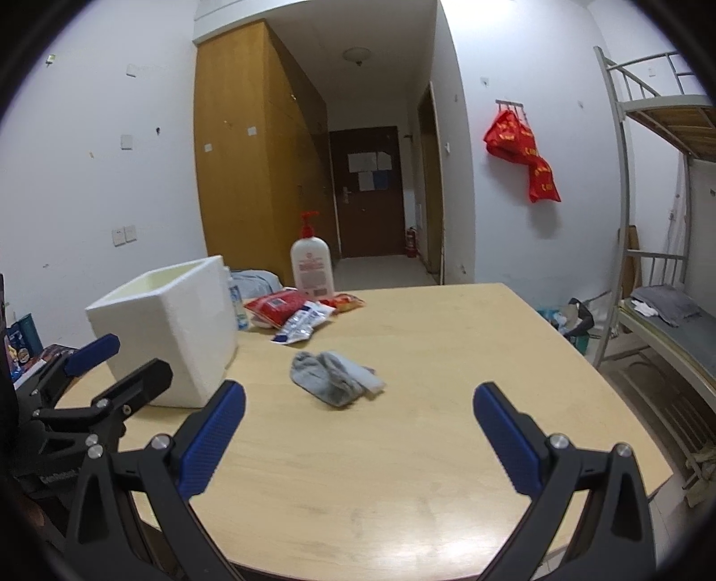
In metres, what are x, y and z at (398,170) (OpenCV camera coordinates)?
(0.588, -2.011, 3.764)

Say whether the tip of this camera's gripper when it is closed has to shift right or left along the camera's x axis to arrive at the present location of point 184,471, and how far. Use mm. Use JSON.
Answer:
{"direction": "left", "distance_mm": 52}

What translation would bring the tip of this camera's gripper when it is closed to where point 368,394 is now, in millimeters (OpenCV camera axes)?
(11, 72, 186)

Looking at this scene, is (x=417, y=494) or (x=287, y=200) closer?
(x=417, y=494)

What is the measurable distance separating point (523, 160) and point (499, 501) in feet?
5.677

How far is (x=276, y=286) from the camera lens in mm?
1767

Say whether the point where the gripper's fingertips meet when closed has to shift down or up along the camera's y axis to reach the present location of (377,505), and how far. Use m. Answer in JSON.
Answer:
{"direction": "down", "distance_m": 0.127}

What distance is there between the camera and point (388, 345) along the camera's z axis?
1.367 feet

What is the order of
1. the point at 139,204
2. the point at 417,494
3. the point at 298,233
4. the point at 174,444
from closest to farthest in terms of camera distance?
the point at 174,444, the point at 417,494, the point at 139,204, the point at 298,233

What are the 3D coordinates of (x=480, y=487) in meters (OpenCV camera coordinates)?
(0.103, 0.156, 0.177)

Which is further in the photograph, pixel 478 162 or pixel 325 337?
pixel 478 162

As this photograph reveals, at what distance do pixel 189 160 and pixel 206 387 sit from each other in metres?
1.899

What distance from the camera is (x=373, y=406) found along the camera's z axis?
294 mm

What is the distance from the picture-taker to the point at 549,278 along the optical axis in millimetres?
1574

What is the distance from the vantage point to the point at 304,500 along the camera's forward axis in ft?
0.609

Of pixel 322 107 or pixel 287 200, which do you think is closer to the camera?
pixel 287 200

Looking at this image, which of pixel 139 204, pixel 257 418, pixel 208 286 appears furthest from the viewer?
pixel 139 204

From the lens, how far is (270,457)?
9.13 inches

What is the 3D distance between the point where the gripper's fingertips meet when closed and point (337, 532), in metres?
0.143

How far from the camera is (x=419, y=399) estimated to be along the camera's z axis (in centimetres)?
29.7

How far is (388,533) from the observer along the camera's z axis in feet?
0.499

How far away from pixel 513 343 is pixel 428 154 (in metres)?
2.892

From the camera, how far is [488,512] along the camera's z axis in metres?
0.152

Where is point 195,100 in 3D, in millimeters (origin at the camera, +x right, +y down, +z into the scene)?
(-1221, -1519, 1337)

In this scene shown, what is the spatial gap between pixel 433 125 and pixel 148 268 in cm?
275.5

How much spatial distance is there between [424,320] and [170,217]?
167.1cm

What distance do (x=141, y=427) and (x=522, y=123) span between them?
2073 millimetres
